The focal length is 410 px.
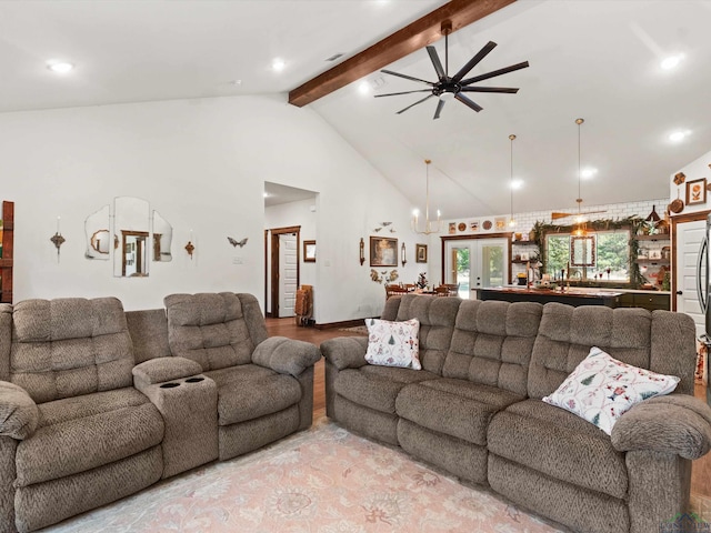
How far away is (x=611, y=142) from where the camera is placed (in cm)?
595

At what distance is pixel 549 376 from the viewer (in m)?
2.45

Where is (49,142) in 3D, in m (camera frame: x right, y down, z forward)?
(-3.28, -1.33, 4.42)

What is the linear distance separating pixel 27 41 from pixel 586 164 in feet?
23.0

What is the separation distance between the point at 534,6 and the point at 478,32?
2.10 ft

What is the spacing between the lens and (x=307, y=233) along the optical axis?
328 inches

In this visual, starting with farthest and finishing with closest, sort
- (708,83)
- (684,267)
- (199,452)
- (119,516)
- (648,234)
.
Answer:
(648,234) > (684,267) > (708,83) > (199,452) > (119,516)

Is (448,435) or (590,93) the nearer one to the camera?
(448,435)

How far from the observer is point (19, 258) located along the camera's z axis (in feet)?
14.0

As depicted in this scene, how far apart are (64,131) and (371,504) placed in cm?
487

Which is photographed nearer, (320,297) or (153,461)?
(153,461)

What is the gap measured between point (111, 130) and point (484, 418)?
5060 millimetres

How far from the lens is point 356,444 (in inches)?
111

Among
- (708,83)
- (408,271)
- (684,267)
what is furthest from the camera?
(408,271)

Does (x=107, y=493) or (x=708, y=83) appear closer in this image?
(x=107, y=493)

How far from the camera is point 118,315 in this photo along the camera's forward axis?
112 inches

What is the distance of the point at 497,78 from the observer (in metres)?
5.20

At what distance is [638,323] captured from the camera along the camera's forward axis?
2312 mm

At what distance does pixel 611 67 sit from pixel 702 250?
99.2 inches

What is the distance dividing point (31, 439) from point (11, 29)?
244 cm

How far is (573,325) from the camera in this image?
250 cm

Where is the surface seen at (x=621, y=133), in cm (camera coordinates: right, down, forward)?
(369, -184, 572)

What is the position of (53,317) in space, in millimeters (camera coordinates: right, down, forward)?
(-1907, 320, 2605)
